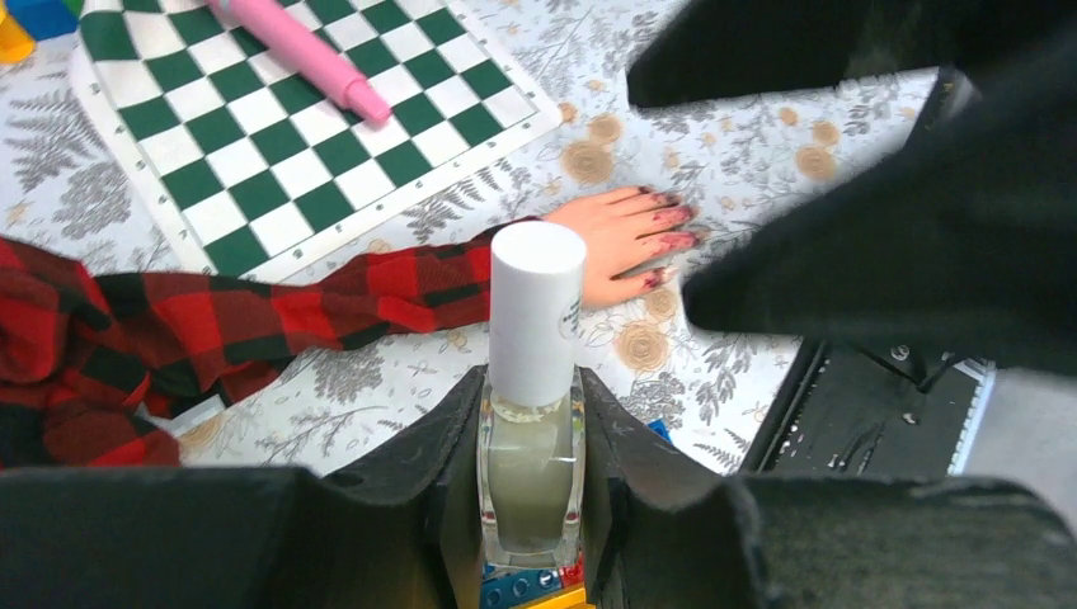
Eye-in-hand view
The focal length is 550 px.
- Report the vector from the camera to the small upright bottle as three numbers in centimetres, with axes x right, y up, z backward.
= (-0.1, -0.1, -8.8)
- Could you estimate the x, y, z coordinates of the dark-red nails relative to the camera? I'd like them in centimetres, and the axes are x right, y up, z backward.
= (11.5, 7.9, -45.3)
